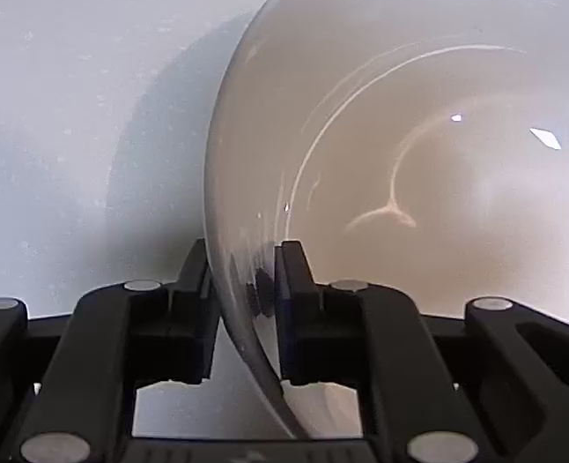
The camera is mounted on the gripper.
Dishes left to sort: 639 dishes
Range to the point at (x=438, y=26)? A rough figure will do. approx. 18 cm
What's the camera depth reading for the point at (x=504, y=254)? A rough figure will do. approx. 20 cm
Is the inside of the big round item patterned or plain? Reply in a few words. Plain and glossy, with light reflections
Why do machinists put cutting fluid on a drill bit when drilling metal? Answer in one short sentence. It cools and lubricates the bit so it cuts cleanly and lasts longer.
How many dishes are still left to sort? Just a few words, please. 639 dishes
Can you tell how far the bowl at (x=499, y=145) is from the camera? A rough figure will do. approx. 20 cm
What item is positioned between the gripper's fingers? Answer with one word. Bowl
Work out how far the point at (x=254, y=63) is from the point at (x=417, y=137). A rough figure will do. approx. 6 cm
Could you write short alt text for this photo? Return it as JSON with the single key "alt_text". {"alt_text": "Black gripper fingers on either side of the rim of a shiny, pale bowl on a light surface"}
